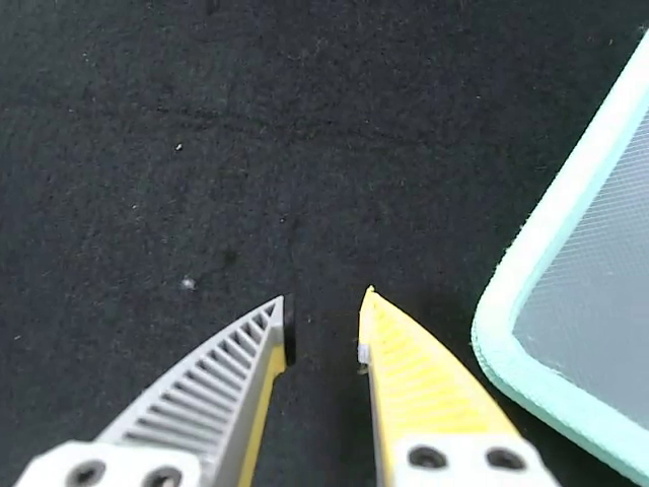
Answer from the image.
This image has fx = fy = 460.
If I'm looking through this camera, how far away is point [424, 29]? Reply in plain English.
Measured from the camera, point [424, 29] is 196 millimeters away.

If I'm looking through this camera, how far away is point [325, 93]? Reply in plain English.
Measured from the camera, point [325, 93] is 189 millimeters away.

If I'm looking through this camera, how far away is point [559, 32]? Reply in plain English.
Measured from the camera, point [559, 32] is 192 millimeters away.

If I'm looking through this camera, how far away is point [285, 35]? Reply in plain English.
Measured from the camera, point [285, 35] is 200 millimeters away.

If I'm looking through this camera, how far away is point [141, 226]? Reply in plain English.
Measured from the camera, point [141, 226] is 175 millimeters away.

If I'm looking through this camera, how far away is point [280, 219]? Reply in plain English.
Measured from the camera, point [280, 219] is 172 millimeters away.

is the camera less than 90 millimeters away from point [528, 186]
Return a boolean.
false

